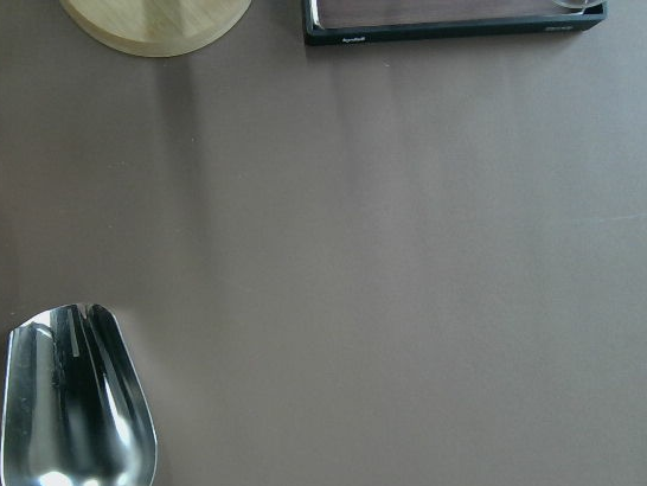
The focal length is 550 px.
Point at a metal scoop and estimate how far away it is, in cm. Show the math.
Pixel: (79, 441)
Edge pixels: (1, 436), (155, 436)
Span in pixels = 155 - 1 = 154 px
Physical span: about 9.7 cm
Depth = focal length * physical span / span in pixels = 550 * 9.7 / 154 = 34.6 cm
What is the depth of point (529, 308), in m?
0.391
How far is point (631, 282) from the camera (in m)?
0.394
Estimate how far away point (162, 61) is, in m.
0.383
